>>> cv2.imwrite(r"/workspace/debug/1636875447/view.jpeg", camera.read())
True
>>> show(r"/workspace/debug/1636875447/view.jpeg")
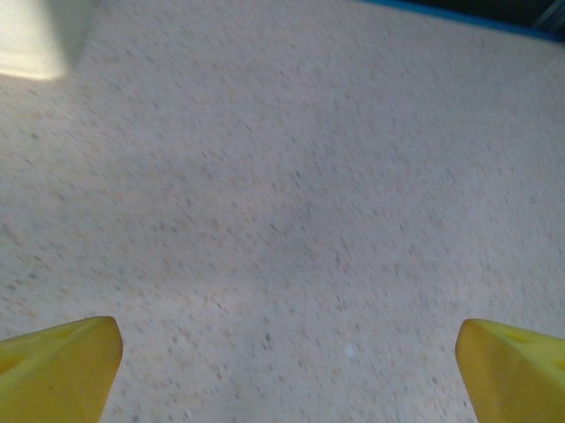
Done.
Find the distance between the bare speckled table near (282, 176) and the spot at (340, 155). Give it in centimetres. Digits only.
6.5
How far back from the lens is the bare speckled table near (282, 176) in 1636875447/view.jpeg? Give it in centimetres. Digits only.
30.3
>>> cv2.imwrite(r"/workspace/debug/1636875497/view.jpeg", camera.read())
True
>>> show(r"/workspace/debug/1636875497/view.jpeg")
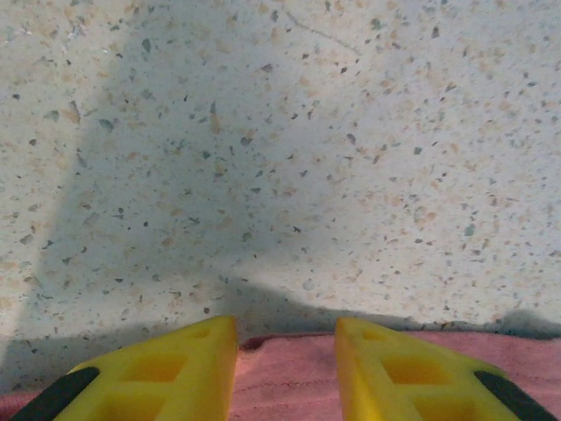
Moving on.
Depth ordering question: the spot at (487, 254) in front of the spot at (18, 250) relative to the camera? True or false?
false
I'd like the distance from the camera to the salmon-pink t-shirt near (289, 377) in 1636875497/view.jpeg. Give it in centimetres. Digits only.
11.6
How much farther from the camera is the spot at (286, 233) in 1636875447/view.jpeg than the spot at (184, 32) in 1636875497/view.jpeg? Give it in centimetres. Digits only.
18.1
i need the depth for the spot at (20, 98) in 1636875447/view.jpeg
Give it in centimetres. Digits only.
26.9
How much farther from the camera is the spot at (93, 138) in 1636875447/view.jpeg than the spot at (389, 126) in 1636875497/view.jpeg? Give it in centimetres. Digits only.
15.4
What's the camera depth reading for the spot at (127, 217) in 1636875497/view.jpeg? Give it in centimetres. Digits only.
10.5
